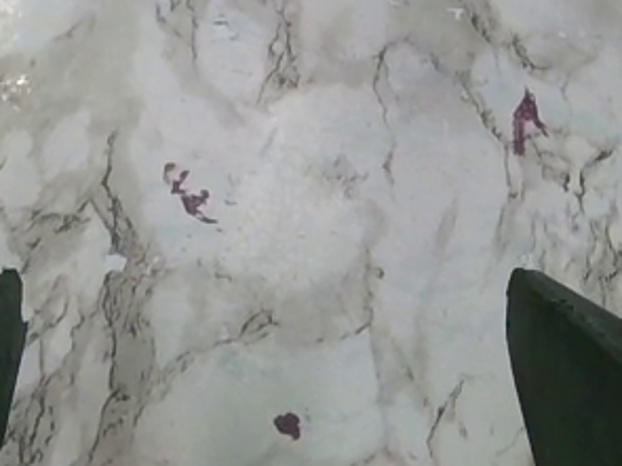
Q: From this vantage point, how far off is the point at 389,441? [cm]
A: It's roughly 27.7cm from the lens.
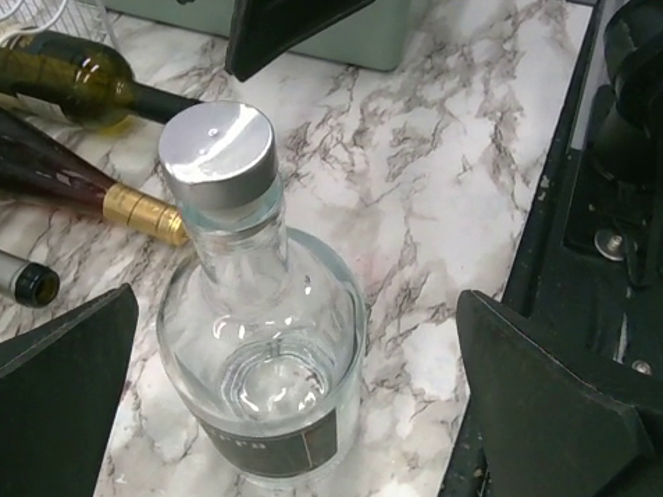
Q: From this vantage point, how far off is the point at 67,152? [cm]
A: It's roughly 41.7cm from the lens.
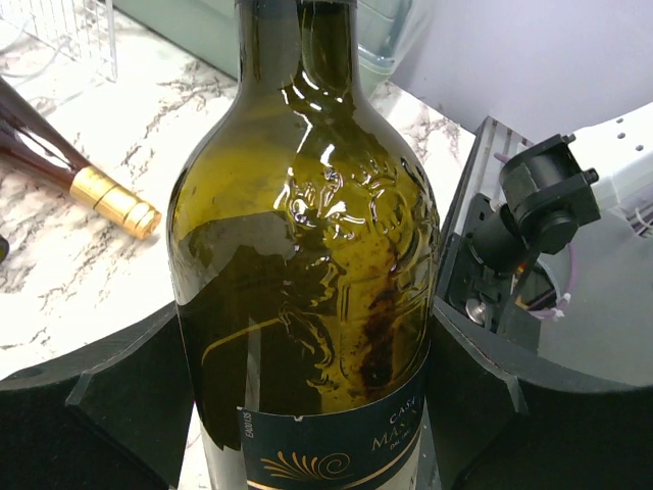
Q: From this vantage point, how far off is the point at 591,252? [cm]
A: It's roughly 56.0cm from the lens.
